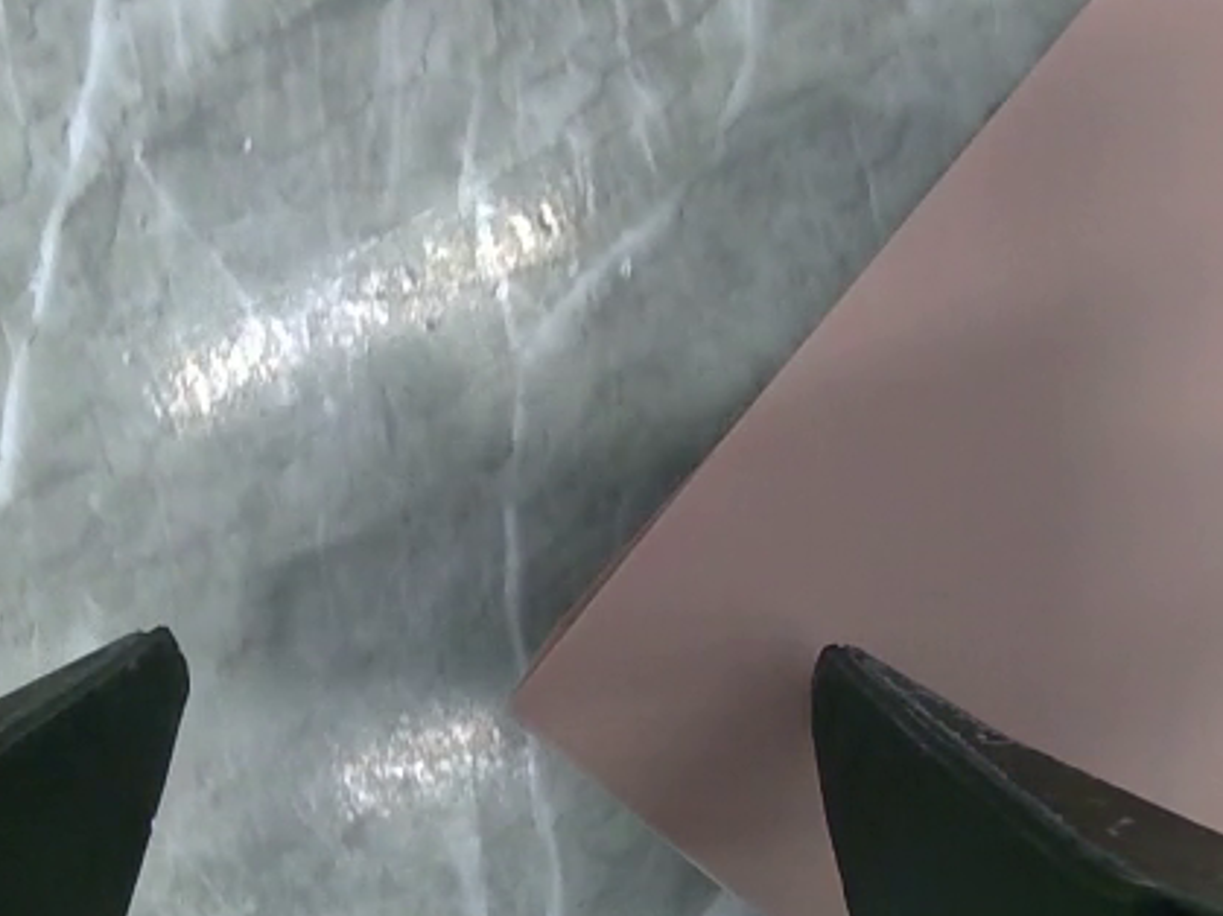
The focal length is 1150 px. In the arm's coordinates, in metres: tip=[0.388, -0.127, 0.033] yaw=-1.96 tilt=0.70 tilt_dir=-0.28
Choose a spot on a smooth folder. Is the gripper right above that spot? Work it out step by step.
Smooth folder: pixel (1113, 462)
Going straight down, the gripper lands at: (510, 624)
Error right in the image: about 0.082 m
Error up in the image: about 0.026 m
Image right, in the arm's axes = (cos(yaw), sin(yaw)) = (cos(-1.96), sin(-1.96)) = (-0.379, -0.925)
Image up, in the arm's axes = (-sin(yaw), cos(yaw)) = (0.925, -0.379)
Move = error right * image right + error up * image up = 0.082 * (-0.379, -0.925) + 0.026 * (0.925, -0.379) = (-0.007, -0.086) m
Target = tip + move = (0.388, -0.127) + (-0.007, -0.086) = (0.381, -0.213) m
Distance to move = sqrt((-0.007)^2 + (-0.086)^2) = 0.086 m
Lined up (within 0.02 m)? 0.086 >= 0.02, so no
